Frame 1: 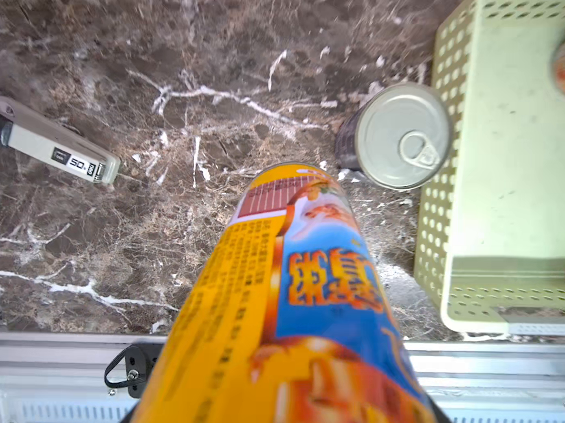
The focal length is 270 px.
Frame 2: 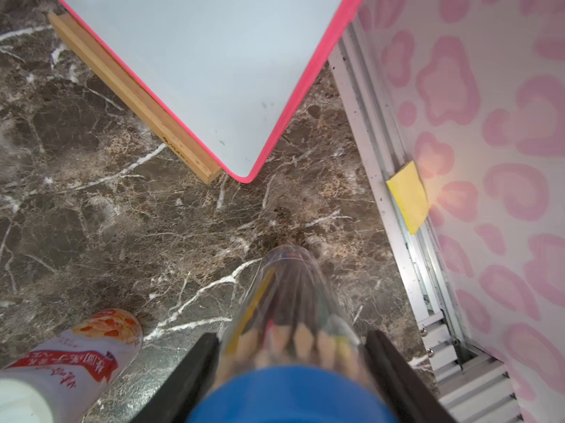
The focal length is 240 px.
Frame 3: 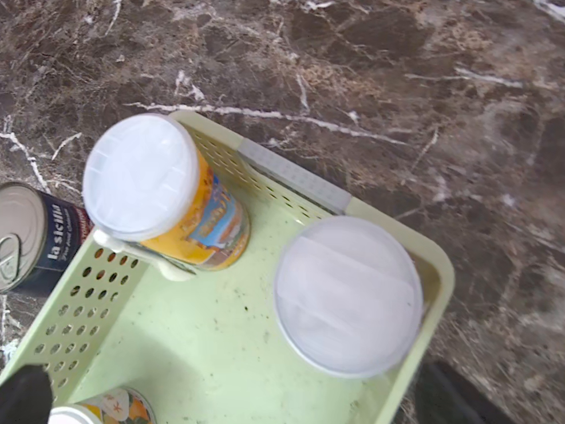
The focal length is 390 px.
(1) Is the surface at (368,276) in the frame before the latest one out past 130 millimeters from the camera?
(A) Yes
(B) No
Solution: A
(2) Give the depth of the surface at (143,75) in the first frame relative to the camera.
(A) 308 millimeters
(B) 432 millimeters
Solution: A
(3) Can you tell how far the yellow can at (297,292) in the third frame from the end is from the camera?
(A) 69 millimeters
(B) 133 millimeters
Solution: A
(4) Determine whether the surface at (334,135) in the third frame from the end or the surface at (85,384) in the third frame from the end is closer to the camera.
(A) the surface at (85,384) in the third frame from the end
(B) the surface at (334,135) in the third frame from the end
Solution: B
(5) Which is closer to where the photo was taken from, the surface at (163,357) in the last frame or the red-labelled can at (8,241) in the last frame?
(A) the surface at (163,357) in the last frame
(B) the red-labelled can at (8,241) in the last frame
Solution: B
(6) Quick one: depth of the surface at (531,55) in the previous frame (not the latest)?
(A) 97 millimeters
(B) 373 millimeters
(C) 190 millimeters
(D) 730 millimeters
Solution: C
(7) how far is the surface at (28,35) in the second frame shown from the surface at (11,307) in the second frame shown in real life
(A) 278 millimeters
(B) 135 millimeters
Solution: A
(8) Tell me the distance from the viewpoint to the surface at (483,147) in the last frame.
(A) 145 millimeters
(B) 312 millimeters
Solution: B
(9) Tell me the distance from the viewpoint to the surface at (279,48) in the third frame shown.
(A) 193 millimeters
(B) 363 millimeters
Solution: B
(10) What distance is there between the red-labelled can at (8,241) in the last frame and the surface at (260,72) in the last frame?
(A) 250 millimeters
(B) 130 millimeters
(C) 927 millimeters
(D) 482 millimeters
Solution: A
